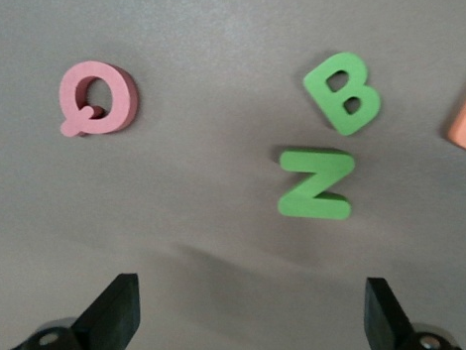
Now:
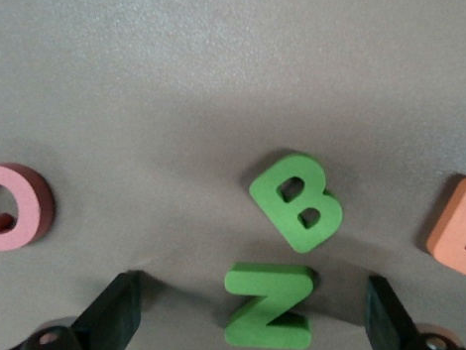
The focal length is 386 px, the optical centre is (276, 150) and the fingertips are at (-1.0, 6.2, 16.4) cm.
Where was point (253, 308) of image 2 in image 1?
[303, 182]
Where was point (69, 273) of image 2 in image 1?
[150, 157]
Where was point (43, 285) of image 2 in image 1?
[127, 166]
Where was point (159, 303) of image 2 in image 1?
[224, 181]
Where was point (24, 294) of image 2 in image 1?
[112, 174]
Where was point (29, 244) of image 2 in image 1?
[119, 129]
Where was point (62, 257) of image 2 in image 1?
[144, 143]
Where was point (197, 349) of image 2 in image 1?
[254, 220]
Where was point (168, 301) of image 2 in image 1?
[232, 179]
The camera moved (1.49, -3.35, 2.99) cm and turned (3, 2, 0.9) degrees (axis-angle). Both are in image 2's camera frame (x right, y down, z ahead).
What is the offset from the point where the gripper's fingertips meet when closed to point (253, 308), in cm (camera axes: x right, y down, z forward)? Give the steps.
Match in image 1: (303, 182)
Lens distortion: small
With the camera's turn undone = (303, 182) rotated by (-3, -2, -0.9) degrees = (290, 202)
Parallax in y = 202 - 308 = -106 px
Pixels from centre = 202 - 150 = 52 px
Depth = (focal length × move down - pixels from centre × move ahead) / parallax = (386 × (-3.35) - 52 × 2.99) / (-106) = (-1293.1 - 155.48) / (-106) = -1448.58 / (-106) = 13.7 cm
Right of the camera = (x - centre x) × depth / focal length = (253 - 276) × 13.7 / 386 = -0.8 cm
Down from the camera = (y - centre y) × depth / focal length = (308 - 150) × 13.7 / 386 = 5.6 cm
From the fingertips = (right, down, depth) - fingertips = (-0.8, 5.6, 13.7) - (-1.0, 6.2, 16.4) = (0.2, -0.6, -2.7) cm
Between the fingers? maybe
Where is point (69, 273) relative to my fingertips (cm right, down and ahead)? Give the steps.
Match in image 1: (150, 157)
Lens distortion: small
With the camera's turn undone = (150, 157) rotated by (-3, -2, -0.9) degrees = (135, 180)
Parallax in y = 180 - 273 = -93 px
Pixels from centre = 180 - 150 = 30 px
Depth = (focal length × move down - pixels from centre × move ahead) / parallax = (386 × (-3.35) - 30 × 2.99) / (-93) = (-1293.1 - 89.7) / (-93) = -1382.8 / (-93) = 14.9 cm
Right of the camera = (x - centre x) × depth / focal length = (69 - 276) × 14.9 / 386 = -8.0 cm
Down from the camera = (y - centre y) × depth / focal length = (273 - 150) × 14.9 / 386 = 4.7 cm
From the fingertips = (right, down, depth) - fingertips = (-8.0, 4.7, 14.9) - (-1.0, 6.2, 16.4) = (-7.0, -1.5, -1.5) cm
Between the fingers? no
